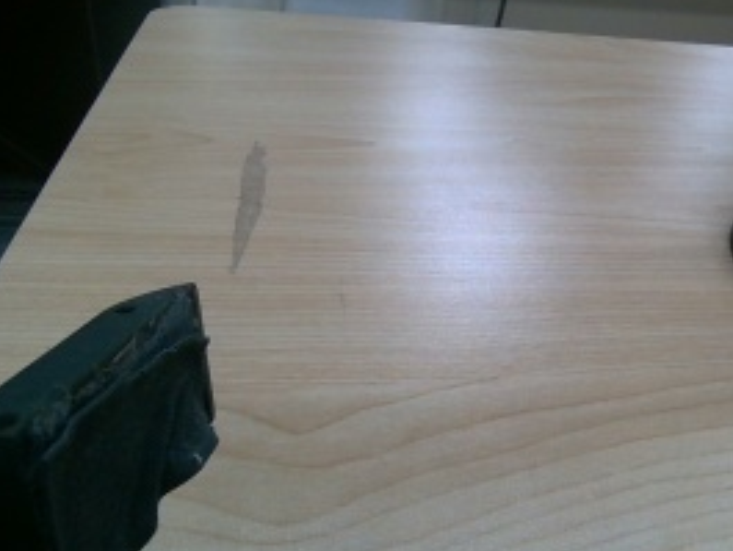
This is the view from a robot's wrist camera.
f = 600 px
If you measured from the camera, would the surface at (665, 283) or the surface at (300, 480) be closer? the surface at (300, 480)
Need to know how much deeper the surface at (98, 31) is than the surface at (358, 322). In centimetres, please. roughly 100 centimeters
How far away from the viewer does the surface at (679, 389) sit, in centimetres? roughly 17 centimeters
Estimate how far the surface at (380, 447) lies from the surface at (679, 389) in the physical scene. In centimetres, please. roughly 9 centimeters
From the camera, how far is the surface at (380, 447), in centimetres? roughly 15 centimeters
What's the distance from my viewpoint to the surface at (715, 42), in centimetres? roughly 152 centimeters
